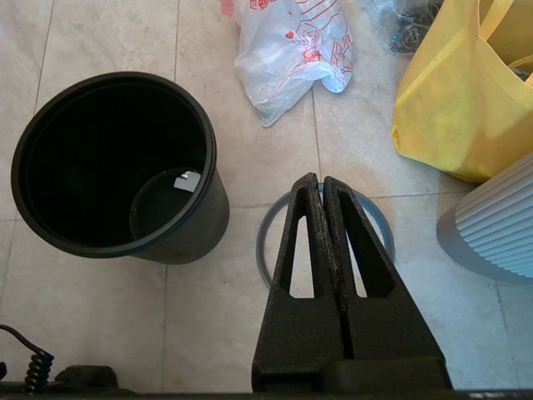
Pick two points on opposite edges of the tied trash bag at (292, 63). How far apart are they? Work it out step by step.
Physical size: about 24.1 cm
Opposite edges: (235, 63), (351, 63)
Apparent size = 351 - 235 = 116 px
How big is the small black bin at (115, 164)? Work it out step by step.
Physical size: about 26.2 cm
Opposite edges: (13, 157), (218, 173)
Apparent size = sqrt((218 - 13)^2 + (173 - 157)^2) = 206 px
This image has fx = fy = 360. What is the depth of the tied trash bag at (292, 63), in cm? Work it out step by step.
Depth = focal length * physical size / apparent size = 360 * 24.1 / 116 = 74.8 cm
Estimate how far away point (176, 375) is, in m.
0.61
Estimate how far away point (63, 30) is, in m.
0.83
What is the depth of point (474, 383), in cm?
61.4
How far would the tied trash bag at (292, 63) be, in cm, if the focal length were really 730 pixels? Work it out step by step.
Depth = focal length * physical size / apparent size = 730 * 24.1 / 116 = 151.7 cm
